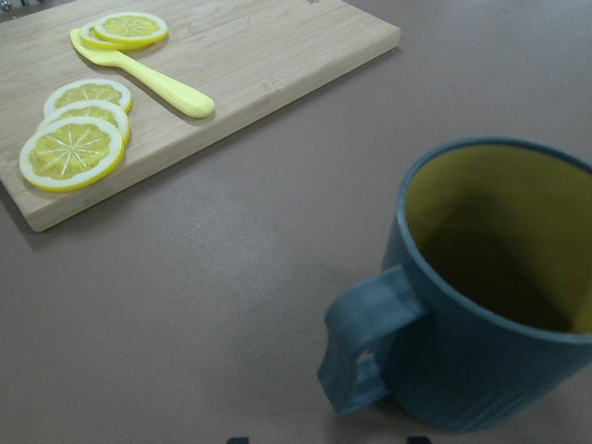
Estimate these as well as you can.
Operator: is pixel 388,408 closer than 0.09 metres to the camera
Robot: No
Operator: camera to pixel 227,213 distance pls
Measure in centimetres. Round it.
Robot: The depth is 26 centimetres.
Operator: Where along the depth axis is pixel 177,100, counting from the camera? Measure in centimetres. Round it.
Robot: About 29 centimetres from the camera.
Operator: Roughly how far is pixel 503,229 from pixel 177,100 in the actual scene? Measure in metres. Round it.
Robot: Approximately 0.22 metres.
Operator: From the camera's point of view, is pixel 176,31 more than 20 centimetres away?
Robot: Yes
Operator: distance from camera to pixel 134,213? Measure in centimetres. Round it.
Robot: Maybe 26 centimetres.
